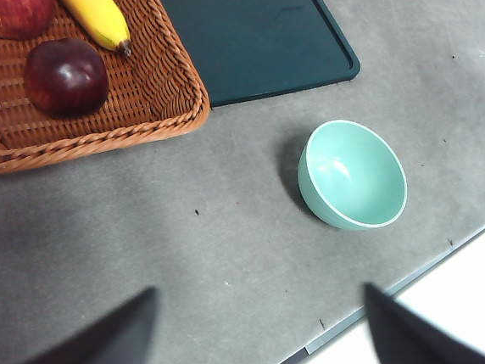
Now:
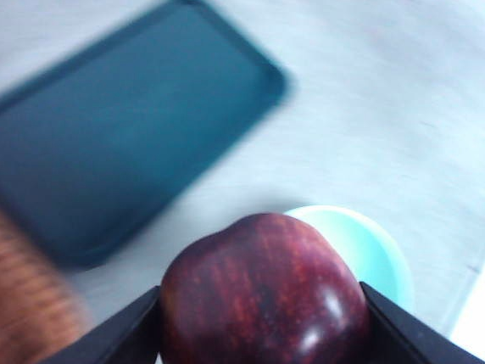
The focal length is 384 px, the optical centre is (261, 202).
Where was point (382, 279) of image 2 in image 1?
[390, 194]
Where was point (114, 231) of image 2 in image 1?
[221, 94]
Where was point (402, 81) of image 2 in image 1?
[434, 108]
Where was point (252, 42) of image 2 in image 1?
[342, 37]
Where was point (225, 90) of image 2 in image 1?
[316, 55]
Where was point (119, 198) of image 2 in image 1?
[230, 79]
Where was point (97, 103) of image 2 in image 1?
[234, 22]
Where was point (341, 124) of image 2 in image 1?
[385, 111]
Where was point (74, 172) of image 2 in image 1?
[207, 51]
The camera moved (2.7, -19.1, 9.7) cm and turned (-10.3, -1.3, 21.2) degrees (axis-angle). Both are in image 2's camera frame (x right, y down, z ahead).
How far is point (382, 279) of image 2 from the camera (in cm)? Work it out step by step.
Same point in image 1: (390, 194)
Lens distortion: small
With the camera's turn undone = (390, 194) rotated by (10.3, 1.3, -21.2) degrees = (379, 75)
Shift in y = 75 − 279 = -204 px
Pixels from centre = 75 − 202 = -127 px
Depth = (focal length × move down − pixels from centre × move ahead) ÷ shift = (384 × (-19.1) − (-127) × 9.7) ÷ (-204) = (-7334.4 − (-1231.9)) ÷ (-204) = -6102.5 ÷ (-204) = 29.9 cm
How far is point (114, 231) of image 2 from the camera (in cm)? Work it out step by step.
Same point in image 1: (221, 94)
Lens distortion: small
With the camera's turn undone = (221, 94) rotated by (10.3, 1.3, -21.2) degrees = (176, 39)
Shift in y = 39 − 231 = -192 px
Pixels from centre = 39 − 202 = -163 px
Depth = (focal length × move down − pixels from centre × move ahead) ÷ shift = (384 × (-19.1) − (-163) × 9.7) ÷ (-192) = (-7334.4 − (-1581.1)) ÷ (-192) = -5753.3 ÷ (-192) = 30.0 cm
